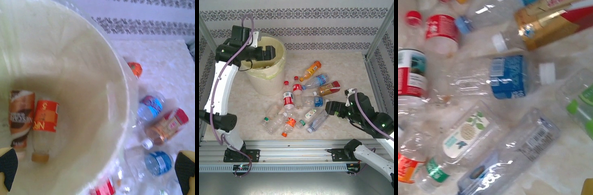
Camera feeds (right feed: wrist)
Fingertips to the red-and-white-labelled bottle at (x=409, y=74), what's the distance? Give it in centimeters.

33.1cm

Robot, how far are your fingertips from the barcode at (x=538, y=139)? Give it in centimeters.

20.7cm

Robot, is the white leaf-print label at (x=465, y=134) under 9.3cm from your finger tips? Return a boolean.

false

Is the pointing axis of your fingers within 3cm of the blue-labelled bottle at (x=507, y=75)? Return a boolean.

false

